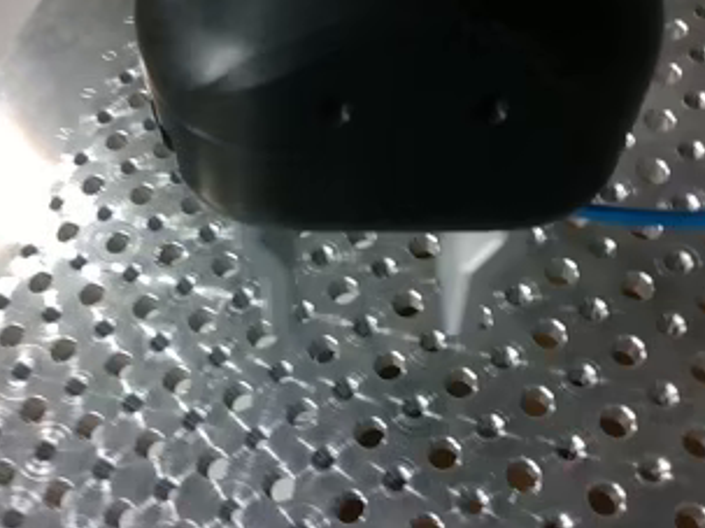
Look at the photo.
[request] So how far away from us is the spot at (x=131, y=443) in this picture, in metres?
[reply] ~0.199 m.
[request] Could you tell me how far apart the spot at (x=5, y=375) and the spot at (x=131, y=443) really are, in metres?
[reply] ~0.051 m.
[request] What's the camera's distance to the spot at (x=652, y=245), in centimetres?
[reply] ~20.8 cm.
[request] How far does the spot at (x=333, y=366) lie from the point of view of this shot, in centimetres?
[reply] ~20.2 cm.
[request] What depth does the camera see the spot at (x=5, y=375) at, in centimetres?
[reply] ~21.6 cm.
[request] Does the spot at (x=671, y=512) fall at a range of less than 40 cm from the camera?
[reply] Yes.
